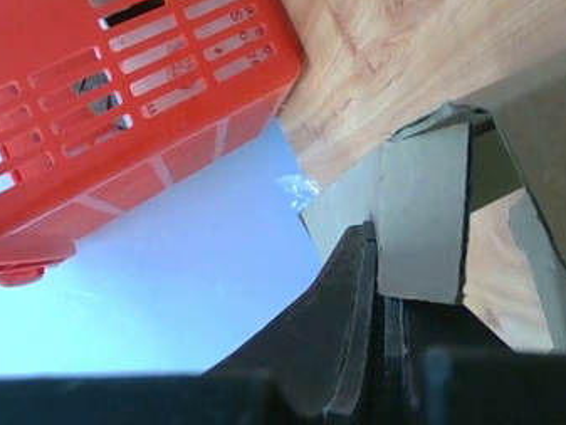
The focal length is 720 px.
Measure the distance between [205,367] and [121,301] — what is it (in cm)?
10.4

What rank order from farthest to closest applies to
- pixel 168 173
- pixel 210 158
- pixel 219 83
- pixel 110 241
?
pixel 110 241
pixel 210 158
pixel 168 173
pixel 219 83

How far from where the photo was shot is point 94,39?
1.453 ft

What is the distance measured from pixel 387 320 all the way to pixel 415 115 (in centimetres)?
24.7

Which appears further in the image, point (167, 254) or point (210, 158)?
point (167, 254)

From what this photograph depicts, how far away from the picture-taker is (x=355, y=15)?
35.0 centimetres

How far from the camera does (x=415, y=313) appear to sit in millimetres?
98

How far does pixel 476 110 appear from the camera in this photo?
0.094 m

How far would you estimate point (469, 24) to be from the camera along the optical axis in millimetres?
240

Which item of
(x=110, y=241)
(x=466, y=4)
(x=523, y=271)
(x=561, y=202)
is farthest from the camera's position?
(x=110, y=241)

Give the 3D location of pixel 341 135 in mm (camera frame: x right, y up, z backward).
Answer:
(41, 52, -484)

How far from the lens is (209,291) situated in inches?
29.26

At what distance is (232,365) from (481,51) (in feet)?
0.612

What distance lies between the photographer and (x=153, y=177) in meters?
0.557

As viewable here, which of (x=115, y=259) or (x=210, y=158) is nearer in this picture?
(x=210, y=158)

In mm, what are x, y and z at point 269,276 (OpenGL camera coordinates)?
(-11, -64, -749)

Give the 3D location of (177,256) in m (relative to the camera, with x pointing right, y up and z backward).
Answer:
(-0.102, -0.042, -0.740)

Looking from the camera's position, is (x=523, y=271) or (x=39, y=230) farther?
(x=39, y=230)

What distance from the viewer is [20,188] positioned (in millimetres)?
430

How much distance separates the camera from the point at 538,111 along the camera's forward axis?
87 millimetres

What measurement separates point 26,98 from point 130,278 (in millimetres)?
329

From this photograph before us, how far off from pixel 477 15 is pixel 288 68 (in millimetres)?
248

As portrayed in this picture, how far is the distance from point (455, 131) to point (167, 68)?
1.226 feet
